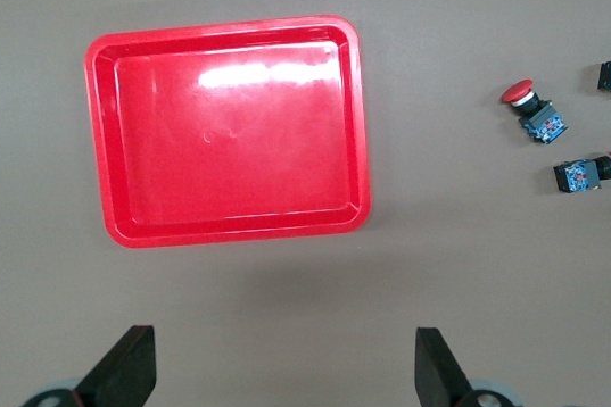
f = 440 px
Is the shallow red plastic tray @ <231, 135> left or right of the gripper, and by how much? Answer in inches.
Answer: left: 3.8in
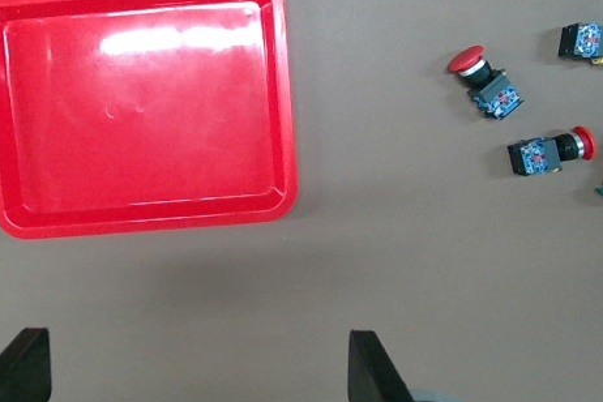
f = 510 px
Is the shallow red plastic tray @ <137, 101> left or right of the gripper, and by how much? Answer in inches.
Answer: left: 3.8in
